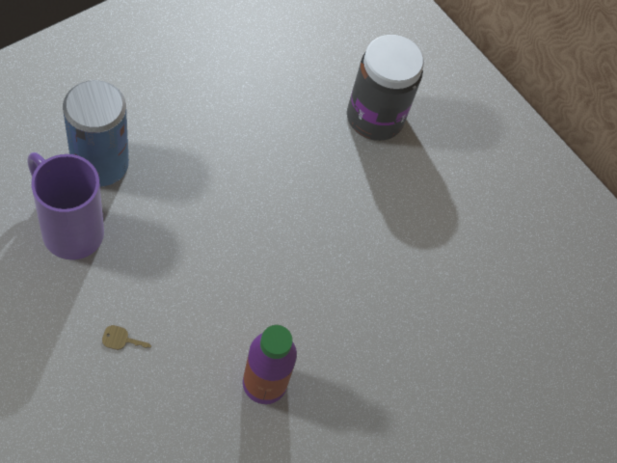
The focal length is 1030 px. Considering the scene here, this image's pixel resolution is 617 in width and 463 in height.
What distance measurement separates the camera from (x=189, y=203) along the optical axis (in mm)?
1179

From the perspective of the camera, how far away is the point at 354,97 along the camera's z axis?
1212 mm

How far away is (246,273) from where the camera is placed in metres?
1.15

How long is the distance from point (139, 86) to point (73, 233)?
0.815ft

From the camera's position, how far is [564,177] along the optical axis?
126.2cm

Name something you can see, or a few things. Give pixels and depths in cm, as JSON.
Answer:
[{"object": "bottle", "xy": [269, 365], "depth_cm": 99.5}, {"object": "can", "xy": [98, 128], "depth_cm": 106.9}]

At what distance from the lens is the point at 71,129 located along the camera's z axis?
3.541 ft

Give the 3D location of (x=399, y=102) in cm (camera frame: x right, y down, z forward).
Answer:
(10.4, -14.7, 117.7)

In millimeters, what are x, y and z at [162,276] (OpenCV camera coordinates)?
(-161, 49, 1133)

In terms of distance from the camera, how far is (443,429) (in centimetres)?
109.4

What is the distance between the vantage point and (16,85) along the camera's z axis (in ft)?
4.01

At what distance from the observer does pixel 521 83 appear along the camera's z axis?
1334 millimetres

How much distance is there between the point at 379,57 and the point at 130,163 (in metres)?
0.31

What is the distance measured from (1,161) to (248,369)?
1.278ft
